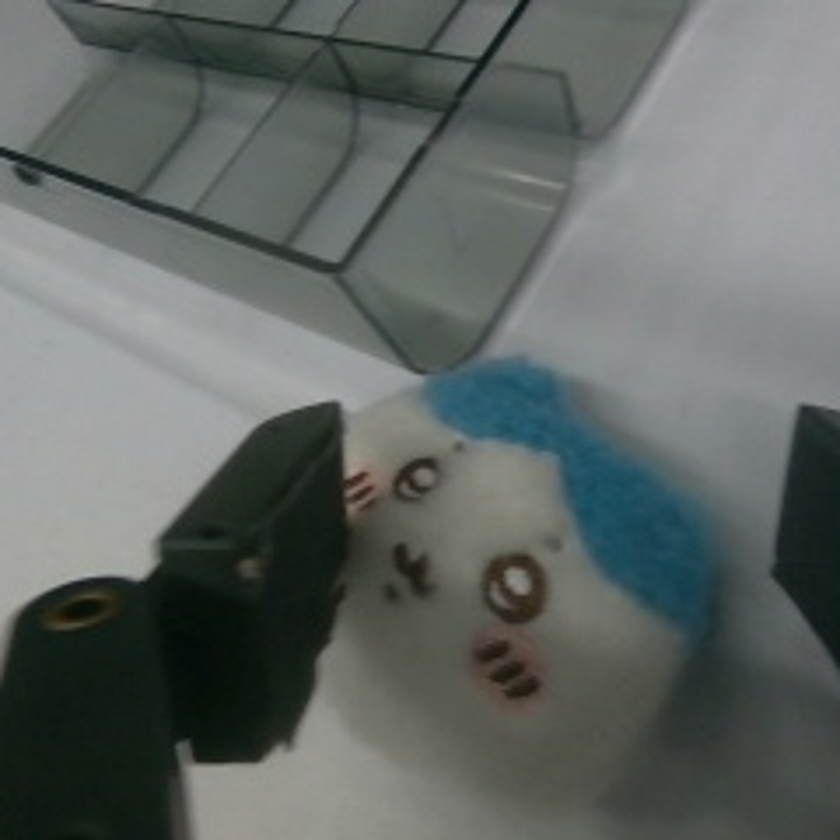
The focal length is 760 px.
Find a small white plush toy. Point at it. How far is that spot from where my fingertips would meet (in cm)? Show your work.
Where the fingertips would meet: pixel (548, 463), depth ~ 11.2 cm
Small white plush toy: pixel (519, 579), depth ~ 9.5 cm
Forward = object depth - fingertip depth = 9.5 - 11.2 = -1.7 cm
Right of the fingertips ~ -0.5 cm
Down from the fingertips ~ 1.3 cm
Straight-line distance = sqrt(forward**2 + right**2 + down**2) = sqrt((-1.7)**2 + (-0.5)**2 + 1.3**2) = 2.2 cm
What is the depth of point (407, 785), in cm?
11.9
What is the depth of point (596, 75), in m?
0.172
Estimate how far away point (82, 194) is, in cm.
14.6
